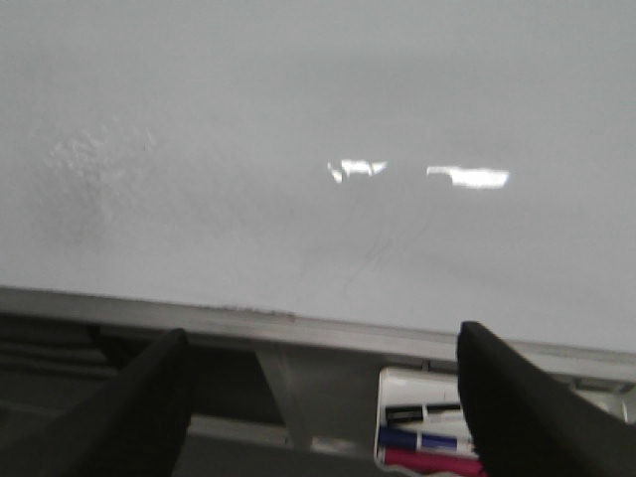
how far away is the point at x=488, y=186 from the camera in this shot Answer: 27.1 cm
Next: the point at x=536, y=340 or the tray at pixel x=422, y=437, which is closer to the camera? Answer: the point at x=536, y=340
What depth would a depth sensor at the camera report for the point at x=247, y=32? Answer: 27.6 cm
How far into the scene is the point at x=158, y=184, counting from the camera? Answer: 30.6 cm
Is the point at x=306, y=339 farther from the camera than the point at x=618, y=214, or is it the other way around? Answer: the point at x=306, y=339
